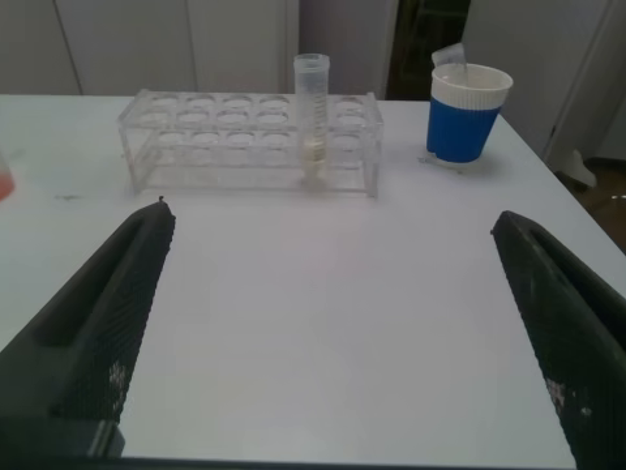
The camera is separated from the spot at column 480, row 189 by 43.5 centimeters.
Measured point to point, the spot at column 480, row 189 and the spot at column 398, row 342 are 22.1 centimeters apart.
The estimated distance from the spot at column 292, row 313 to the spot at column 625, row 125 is 204.7 centimeters.
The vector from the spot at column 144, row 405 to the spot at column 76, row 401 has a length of 19.7 centimeters.
